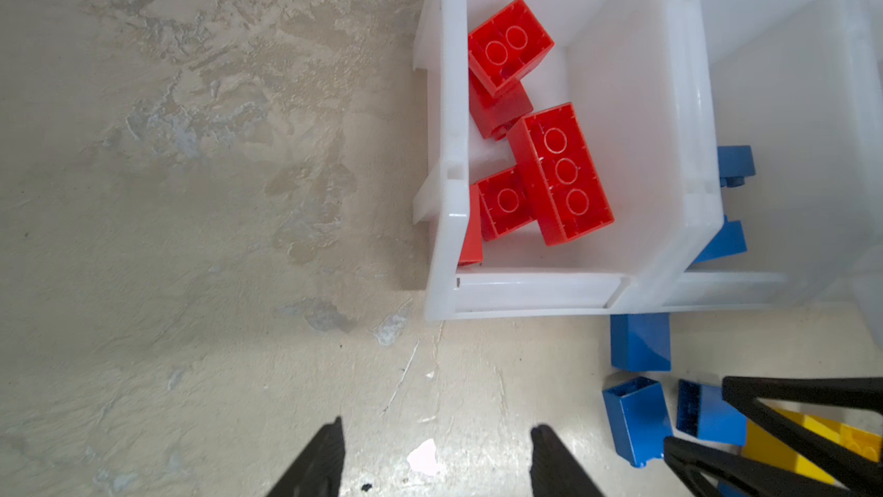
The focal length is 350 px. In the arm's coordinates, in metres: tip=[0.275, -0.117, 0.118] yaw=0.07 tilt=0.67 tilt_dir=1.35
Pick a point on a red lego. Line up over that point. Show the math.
Red lego: at (505, 211)
Where the gripper would land: (395, 380)
Offset right in the picture ~ 0.057 m
Offset up in the picture ~ 0.087 m
Picture right, in the arm's axes = (cos(yaw), sin(yaw)) = (cos(0.07), sin(0.07)) = (0.998, 0.070)
Picture up, in the arm's axes = (-sin(yaw), cos(yaw)) = (-0.070, 0.998)
Move = offset right * picture right + offset up * picture up = 0.057 * (0.998, 0.070) + 0.087 * (-0.070, 0.998) = (0.051, 0.091) m
New position = tip + move = (0.275, -0.117) + (0.051, 0.091) = (0.326, -0.026) m
Length of the move = sqrt(0.051**2 + 0.091**2) = 0.104 m
Already lined up (within 0.02 m)? 0.104 >= 0.02, so no
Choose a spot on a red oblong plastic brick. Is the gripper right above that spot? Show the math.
Red oblong plastic brick: at (564, 191)
Where the gripper would land: (395, 380)
Offset right in the picture ~ 0.083 m
Offset up in the picture ~ 0.093 m
Picture right, in the arm's axes = (cos(yaw), sin(yaw)) = (cos(0.07), sin(0.07)) = (0.998, 0.070)
Picture up, in the arm's axes = (-sin(yaw), cos(yaw)) = (-0.070, 0.998)
Move = offset right * picture right + offset up * picture up = 0.083 * (0.998, 0.070) + 0.093 * (-0.070, 0.998) = (0.076, 0.099) m
New position = tip + move = (0.275, -0.117) + (0.076, 0.099) = (0.351, -0.018) m
Length of the move = sqrt(0.076**2 + 0.099**2) = 0.125 m
Lined up (within 0.02 m)? 0.125 >= 0.02, so no
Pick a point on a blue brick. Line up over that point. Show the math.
Blue brick: at (640, 331)
Where the gripper would land: (395, 380)
Offset right in the picture ~ 0.151 m
Offset up in the picture ~ 0.022 m
Picture right, in the arm's axes = (cos(yaw), sin(yaw)) = (cos(0.07), sin(0.07)) = (0.998, 0.070)
Picture up, in the arm's axes = (-sin(yaw), cos(yaw)) = (-0.070, 0.998)
Move = offset right * picture right + offset up * picture up = 0.151 * (0.998, 0.070) + 0.022 * (-0.070, 0.998) = (0.149, 0.033) m
New position = tip + move = (0.275, -0.117) + (0.149, 0.033) = (0.424, -0.084) m
Length of the move = sqrt(0.149**2 + 0.033**2) = 0.153 m
Already lined up (within 0.02 m)? 0.153 >= 0.02, so no
